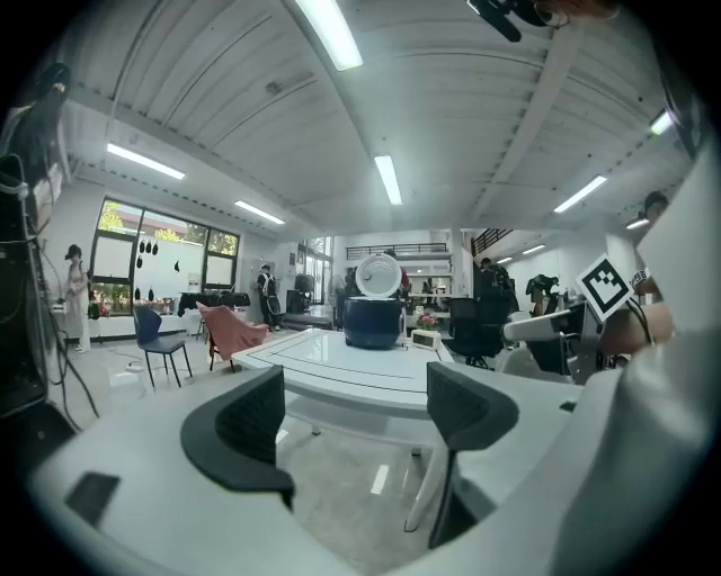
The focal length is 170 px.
<question>Determine whether the cooker is located at a distance greater than 1 m from the camera. Return JSON.</question>
<answer>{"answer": false}</answer>
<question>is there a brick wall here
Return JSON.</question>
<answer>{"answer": false}</answer>
